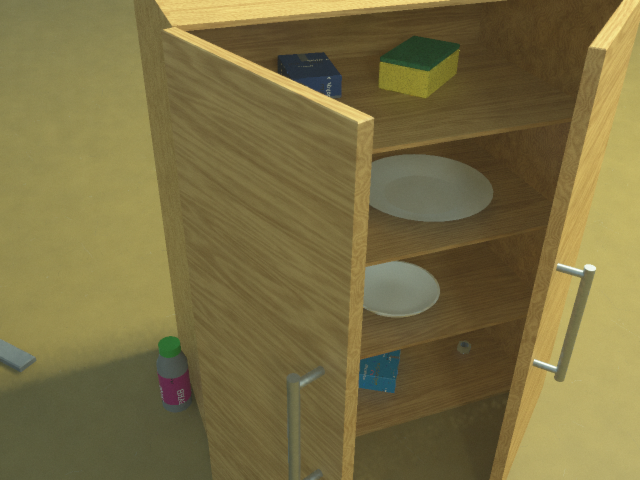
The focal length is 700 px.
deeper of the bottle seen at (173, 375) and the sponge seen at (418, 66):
the bottle
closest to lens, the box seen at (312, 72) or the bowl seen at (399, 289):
the box
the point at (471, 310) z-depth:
96.6 centimeters
